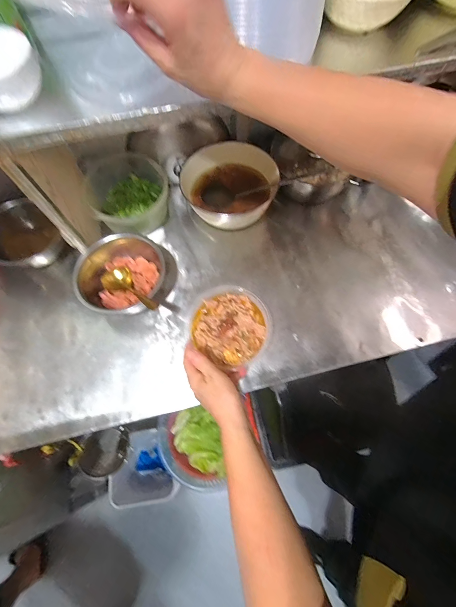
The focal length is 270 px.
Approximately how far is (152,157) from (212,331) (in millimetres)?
401

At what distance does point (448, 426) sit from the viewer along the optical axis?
1.792ft

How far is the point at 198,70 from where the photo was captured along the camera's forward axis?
9.92 inches

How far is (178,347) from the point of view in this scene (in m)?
0.519

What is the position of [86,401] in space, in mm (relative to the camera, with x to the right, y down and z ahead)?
(-251, 174, 478)

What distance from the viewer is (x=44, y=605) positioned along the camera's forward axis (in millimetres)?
1037

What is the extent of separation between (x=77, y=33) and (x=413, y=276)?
0.680 meters

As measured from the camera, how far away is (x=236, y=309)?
1.528 feet

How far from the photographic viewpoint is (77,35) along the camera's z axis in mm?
363

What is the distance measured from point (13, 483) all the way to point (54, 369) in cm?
30.9

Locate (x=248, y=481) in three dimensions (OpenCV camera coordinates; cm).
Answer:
(2.4, 20.3, 30.7)

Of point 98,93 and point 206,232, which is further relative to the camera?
point 206,232

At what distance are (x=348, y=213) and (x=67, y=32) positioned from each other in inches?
22.21

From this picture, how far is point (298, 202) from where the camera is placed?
2.038 ft

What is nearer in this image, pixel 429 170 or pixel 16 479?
pixel 429 170

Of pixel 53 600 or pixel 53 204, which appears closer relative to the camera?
pixel 53 204

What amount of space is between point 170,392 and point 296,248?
0.384m

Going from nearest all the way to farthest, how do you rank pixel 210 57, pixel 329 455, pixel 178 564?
pixel 210 57, pixel 329 455, pixel 178 564

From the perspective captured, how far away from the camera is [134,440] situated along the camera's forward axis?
1.011m

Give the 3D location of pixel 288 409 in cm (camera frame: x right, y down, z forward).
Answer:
(14.9, 26.0, 66.0)

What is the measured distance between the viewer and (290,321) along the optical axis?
20.41 inches

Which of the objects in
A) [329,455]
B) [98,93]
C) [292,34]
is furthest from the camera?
[329,455]

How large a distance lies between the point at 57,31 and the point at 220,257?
1.319 feet
